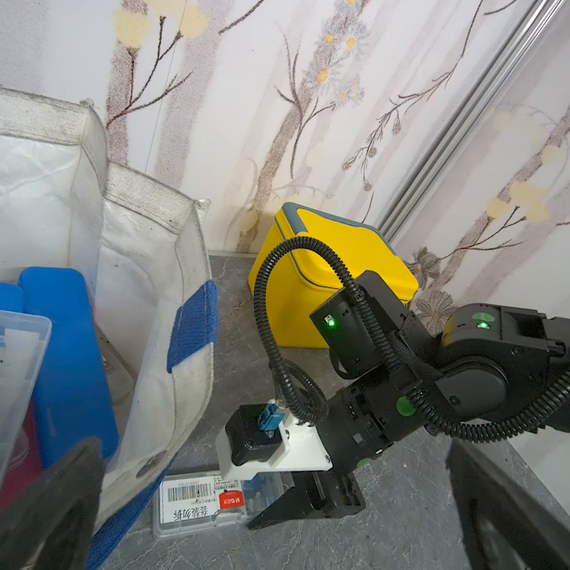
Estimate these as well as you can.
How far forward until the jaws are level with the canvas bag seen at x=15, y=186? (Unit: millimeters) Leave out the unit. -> 193
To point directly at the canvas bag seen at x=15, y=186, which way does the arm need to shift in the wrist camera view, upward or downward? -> up
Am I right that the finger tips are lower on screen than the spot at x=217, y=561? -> no
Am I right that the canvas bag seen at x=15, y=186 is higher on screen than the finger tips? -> yes
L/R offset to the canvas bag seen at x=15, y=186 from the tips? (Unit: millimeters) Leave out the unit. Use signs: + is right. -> -197
